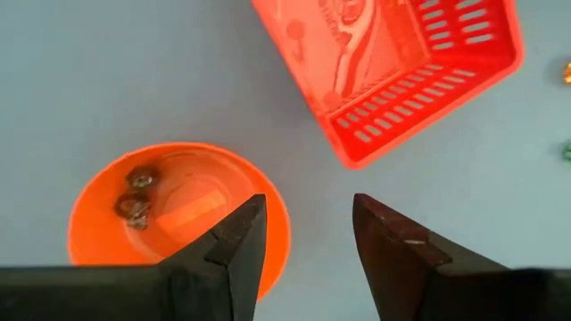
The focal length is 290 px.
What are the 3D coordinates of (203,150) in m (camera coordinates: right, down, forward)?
(-0.046, -0.006, 0.167)

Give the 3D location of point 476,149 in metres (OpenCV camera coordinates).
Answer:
(0.154, -0.009, 0.228)

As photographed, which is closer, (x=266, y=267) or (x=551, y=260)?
(x=266, y=267)

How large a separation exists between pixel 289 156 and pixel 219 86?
66 millimetres

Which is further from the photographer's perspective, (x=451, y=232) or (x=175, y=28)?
(x=451, y=232)

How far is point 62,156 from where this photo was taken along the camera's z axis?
0.177 m

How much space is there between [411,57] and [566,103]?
14.7 centimetres

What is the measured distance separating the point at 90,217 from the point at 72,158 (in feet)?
0.154

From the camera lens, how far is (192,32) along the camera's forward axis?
0.561 ft

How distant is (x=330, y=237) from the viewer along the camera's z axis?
8.91 inches

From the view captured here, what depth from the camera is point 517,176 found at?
24.3cm

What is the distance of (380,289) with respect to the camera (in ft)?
0.287

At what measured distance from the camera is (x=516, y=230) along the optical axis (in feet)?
0.849

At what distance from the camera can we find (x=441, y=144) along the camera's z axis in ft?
0.727

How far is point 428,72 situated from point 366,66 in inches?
1.56

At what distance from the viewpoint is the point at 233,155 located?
15.0cm

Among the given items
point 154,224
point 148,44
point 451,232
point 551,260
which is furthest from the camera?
point 551,260

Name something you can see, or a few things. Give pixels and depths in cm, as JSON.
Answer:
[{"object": "orange bowl", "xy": [94, 201], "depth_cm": 15.3}, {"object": "red tray", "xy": [402, 61], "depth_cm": 19.7}]
